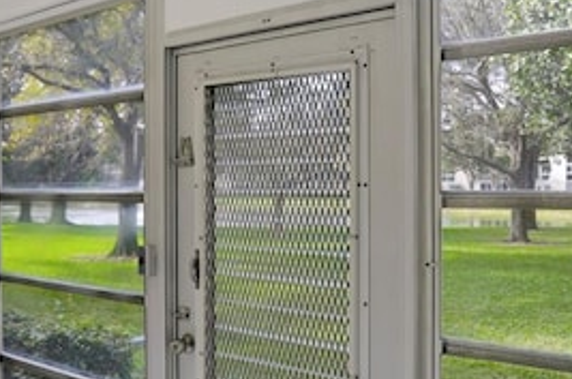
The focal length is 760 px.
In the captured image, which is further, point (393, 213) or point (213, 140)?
point (213, 140)

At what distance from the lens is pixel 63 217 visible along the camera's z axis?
3.58 m

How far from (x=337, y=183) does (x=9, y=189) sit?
2189 millimetres

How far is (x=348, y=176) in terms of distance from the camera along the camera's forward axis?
2265 millimetres

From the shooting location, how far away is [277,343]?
248 cm

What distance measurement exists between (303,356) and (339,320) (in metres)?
0.19

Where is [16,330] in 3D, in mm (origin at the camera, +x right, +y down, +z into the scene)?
(-1316, 689, 3807)

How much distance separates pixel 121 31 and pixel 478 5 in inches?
67.2

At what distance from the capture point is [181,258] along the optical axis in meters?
2.84

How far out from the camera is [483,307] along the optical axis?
6.72 feet

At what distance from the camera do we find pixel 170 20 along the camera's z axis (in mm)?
2818

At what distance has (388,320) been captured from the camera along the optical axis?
2.18 meters

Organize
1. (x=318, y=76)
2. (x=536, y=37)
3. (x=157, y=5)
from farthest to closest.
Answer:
(x=157, y=5)
(x=318, y=76)
(x=536, y=37)

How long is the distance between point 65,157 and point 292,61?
1.57 m

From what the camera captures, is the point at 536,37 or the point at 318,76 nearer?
the point at 536,37

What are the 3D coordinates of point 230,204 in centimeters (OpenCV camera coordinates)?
(-19, 5, 261)

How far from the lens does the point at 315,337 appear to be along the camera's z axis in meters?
2.37

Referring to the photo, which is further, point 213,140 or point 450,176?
point 213,140

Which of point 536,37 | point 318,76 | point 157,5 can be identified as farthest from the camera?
point 157,5

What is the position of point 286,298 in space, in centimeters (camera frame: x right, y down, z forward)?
(0, 35, 245)

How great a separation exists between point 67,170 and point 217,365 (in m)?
1.37

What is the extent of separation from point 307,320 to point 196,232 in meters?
0.56

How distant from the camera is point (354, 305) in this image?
2.25m
